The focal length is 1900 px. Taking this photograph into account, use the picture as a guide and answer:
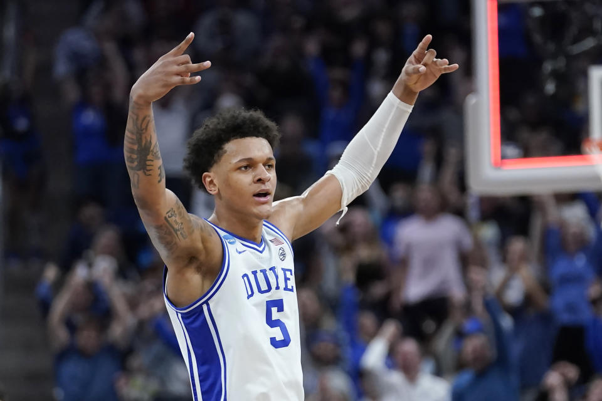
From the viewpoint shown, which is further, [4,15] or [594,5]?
[4,15]

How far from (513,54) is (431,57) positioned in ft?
13.6

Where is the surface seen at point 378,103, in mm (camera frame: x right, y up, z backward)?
(1003, 1255, -24594)

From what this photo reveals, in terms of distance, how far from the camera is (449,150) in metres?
22.3

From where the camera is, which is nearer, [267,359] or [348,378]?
[267,359]

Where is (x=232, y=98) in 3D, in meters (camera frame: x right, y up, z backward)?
(-0.86, 1.29, -23.92)

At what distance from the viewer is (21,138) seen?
83.7 feet

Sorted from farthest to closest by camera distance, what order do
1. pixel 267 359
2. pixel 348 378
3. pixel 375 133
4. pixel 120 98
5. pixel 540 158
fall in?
pixel 120 98
pixel 348 378
pixel 540 158
pixel 375 133
pixel 267 359

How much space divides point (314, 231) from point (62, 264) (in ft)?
10.6

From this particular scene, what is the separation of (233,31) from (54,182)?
3403 millimetres

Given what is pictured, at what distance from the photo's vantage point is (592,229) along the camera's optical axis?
19.4 m

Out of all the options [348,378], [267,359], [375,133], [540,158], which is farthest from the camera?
[348,378]

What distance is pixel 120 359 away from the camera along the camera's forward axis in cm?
2045

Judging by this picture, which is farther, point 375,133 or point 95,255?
point 95,255

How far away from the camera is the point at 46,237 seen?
26.2 metres

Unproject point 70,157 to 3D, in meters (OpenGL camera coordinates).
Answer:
(-3.40, 0.63, -28.05)

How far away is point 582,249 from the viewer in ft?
61.3

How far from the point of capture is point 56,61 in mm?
26828

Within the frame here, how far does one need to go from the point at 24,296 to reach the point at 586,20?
12.5 metres

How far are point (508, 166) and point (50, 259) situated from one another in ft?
44.3

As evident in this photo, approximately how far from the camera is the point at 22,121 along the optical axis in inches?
1000

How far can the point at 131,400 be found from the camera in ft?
64.8

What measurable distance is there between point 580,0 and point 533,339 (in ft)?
19.2
